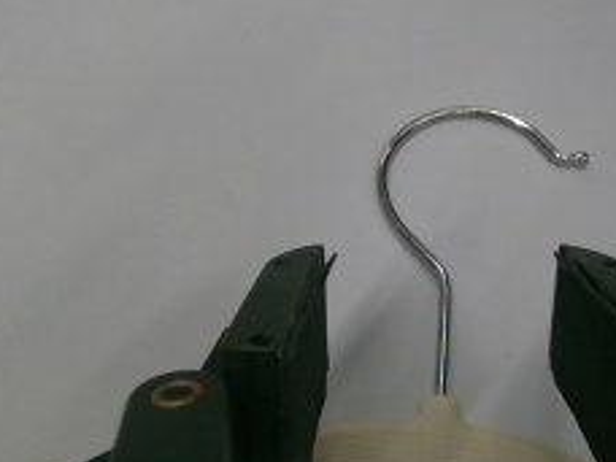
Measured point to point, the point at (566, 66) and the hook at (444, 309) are 0.08m apart.
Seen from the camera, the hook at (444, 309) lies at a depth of 0.12m.
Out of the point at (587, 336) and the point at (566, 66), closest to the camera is the point at (587, 336).
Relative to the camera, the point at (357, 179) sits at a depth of 0.14m.
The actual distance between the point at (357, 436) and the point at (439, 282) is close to 0.04m.
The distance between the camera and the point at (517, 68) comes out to 0.16m.
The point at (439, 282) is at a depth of 0.13m.
